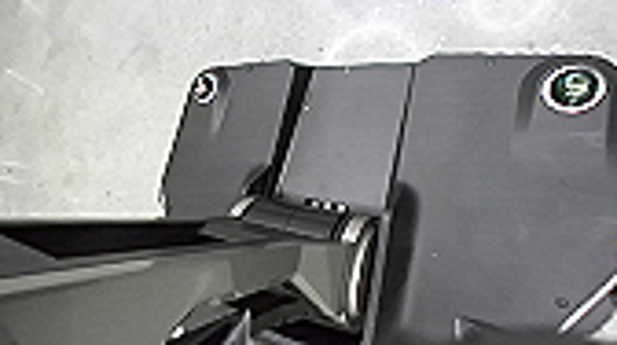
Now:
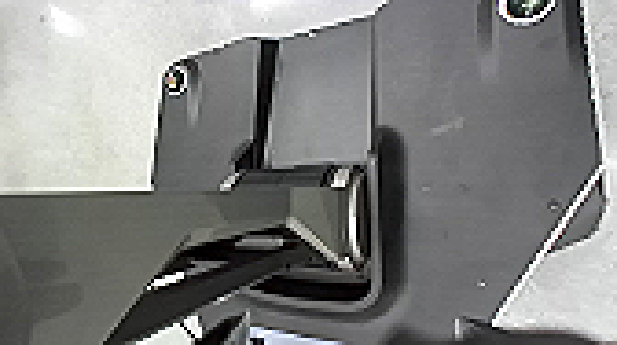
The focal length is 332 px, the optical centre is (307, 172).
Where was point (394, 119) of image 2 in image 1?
[415, 177]
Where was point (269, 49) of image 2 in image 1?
[303, 75]
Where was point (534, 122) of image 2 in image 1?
[557, 214]
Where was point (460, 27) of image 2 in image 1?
[499, 99]
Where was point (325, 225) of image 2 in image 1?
[327, 281]
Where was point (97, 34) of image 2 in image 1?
[137, 18]
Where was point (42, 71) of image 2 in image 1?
[77, 42]
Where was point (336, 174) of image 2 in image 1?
[347, 225]
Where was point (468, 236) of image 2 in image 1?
[468, 315]
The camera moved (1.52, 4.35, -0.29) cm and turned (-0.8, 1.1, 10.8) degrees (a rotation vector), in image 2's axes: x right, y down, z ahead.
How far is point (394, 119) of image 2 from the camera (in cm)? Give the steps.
Same point in image 1: (415, 177)
Lens distortion: small
Without the rotation = (415, 177) rotated by (0.8, -1.1, -10.8) degrees = (407, 153)
Parallax in y = 153 - 119 = 34 px
Pixels from centre = 153 - 172 = -19 px
Depth = (focal length * move down - pixels from centre * move ahead) / parallax = (332 * 4.35 - (-19) * (-0.29)) / 34 = (1444.2 - 5.51) / 34 = 1438.69 / 34 = 42.3 cm
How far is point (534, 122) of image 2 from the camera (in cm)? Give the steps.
Same point in image 1: (557, 214)
Lens distortion: small
Without the rotation = (557, 214) rotated by (0.8, -1.1, -10.8) degrees = (550, 163)
Parallax in y = 163 - 122 = 41 px
Pixels from centre = 163 - 172 = -9 px
Depth = (focal length * move down - pixels from centre * move ahead) / parallax = (332 * 4.35 - (-9) * (-0.29)) / 41 = (1444.2 - 2.61) / 41 = 1441.59 / 41 = 35.2 cm
